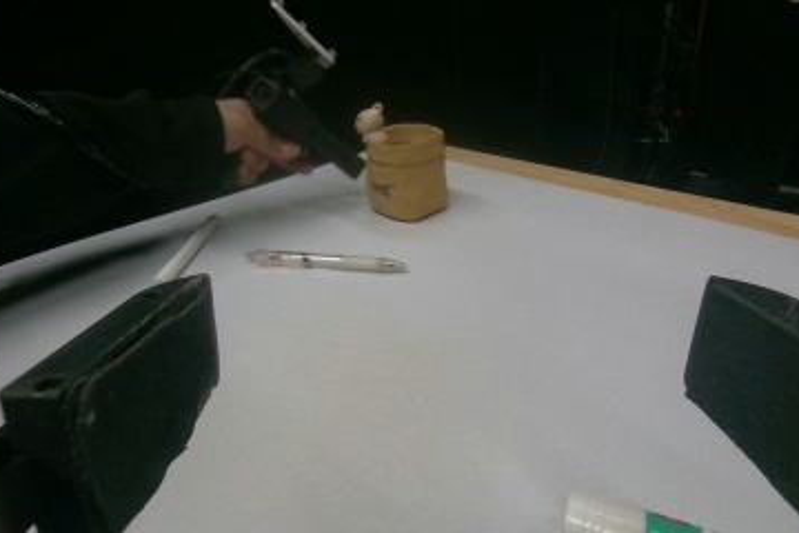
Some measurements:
Tell me if the tan pen holder would slide into a 1.6 inches opening without touching the sides. True or false?
False.
Which is further off, the glue stick or the tan pen holder?
The tan pen holder.
What depth would a depth sensor at the camera report for the white pen seen at (265,258)?
17 inches.
